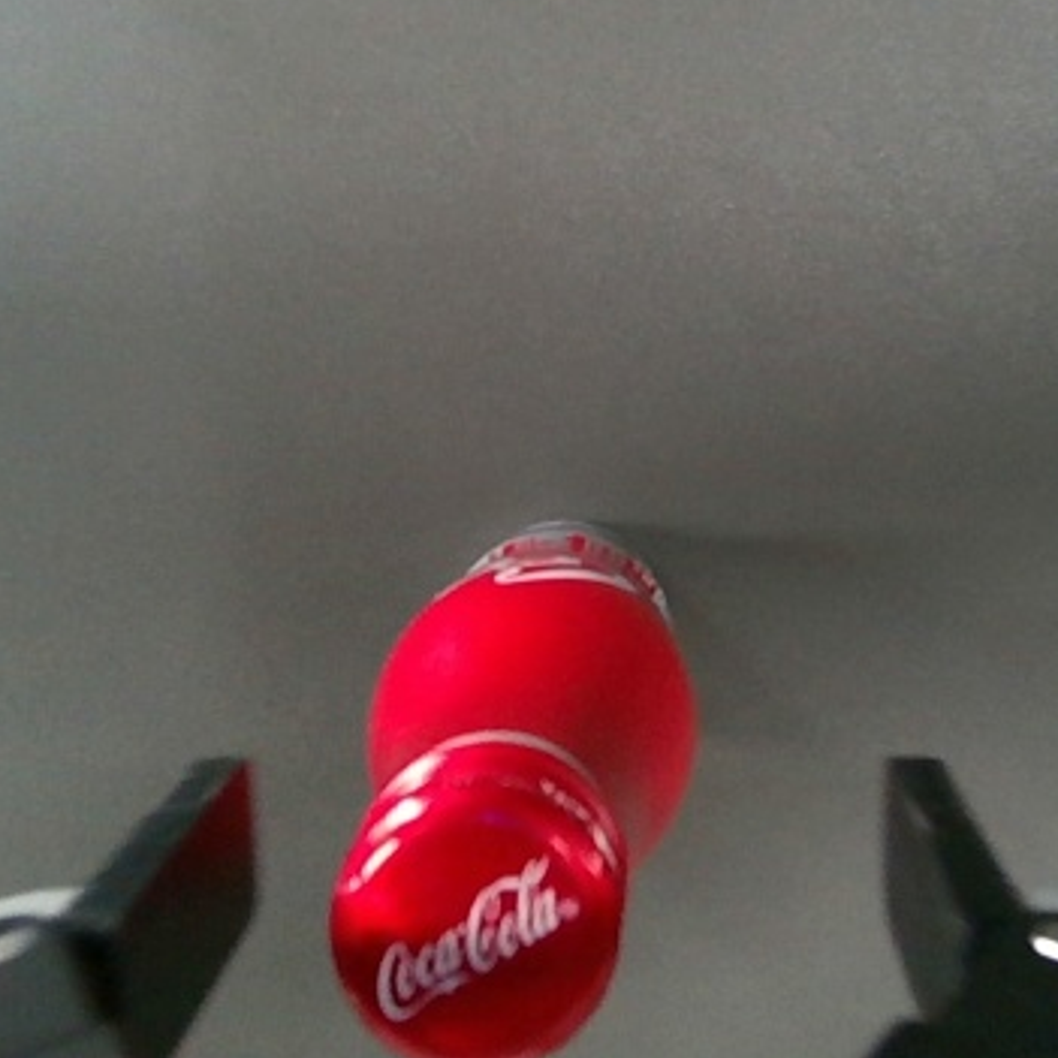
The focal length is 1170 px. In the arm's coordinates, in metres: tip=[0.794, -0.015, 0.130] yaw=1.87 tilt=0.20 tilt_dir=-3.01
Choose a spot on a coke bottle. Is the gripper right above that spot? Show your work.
Coke bottle: pixel (516, 827)
Where the gripper would land: (555, 786)
Gap right in the image ≈ -0.001 m
Gap up in the image ≈ 0.009 m (measured in the arm's xy plane; from this camera angle, the point appears below the landing spot)
Image right, in the arm's axes = (cos(yaw), sin(yaw)) = (cos(1.87), sin(1.87)) = (-0.295, 0.956)
Image up, in the arm's axes = (-sin(yaw), cos(yaw)) = (-0.956, -0.295)
Move = gap right × image right + gap up × image up = -0.001 × (-0.295, 0.956) + 0.009 × (-0.956, -0.295) = (-0.008, -0.004) m
Target = tip + move = (0.794, -0.015) + (-0.008, -0.004) = (0.786, -0.019) m
Length of the move = √((-0.008)² + (-0.004)²) = 0.009 m
Lined up (within 0.02 m)? 0.009 < 0.02, so yes
